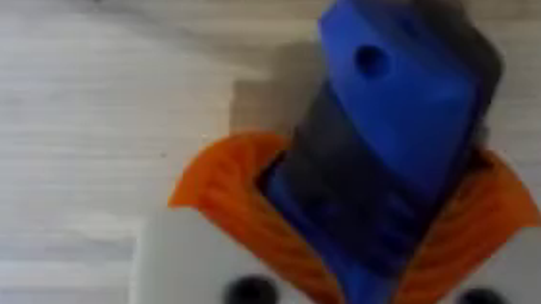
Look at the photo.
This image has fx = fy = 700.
Guess how far point (214,72) is from the lens. Reply in plain English.
Answer: The scene depth at point (214,72) is 19 centimetres.
Which is closer to the camera if you compare point (287,93) and point (426,58)? Reply in plain English.
Answer: Point (287,93) and point (426,58) differ in depth, and the closer of them is point (426,58).
Given point (37,151) and point (135,25), return the one farther from the camera. Reply in plain English.
Answer: Between point (37,151) and point (135,25), the greater distance from the camera belongs to point (37,151).
Taking depth into account, what's the distance between point (214,72) and point (287,93)? Reply in plain English.
Answer: Measured point to point, point (214,72) and point (287,93) are 2 centimetres apart.
I'd like the distance from the camera to point (12,74). Reply in plain English.
Answer: Seen from the camera, point (12,74) lies at a depth of 20 centimetres.
How far into the scene is point (303,89), counting from the camera? Reply in plain English.
Answer: Point (303,89) is at a depth of 19 centimetres.
How distant is point (135,25) from point (426,58)? Reply in plain English.
Answer: The vector from point (426,58) to point (135,25) has a length of 7 centimetres.
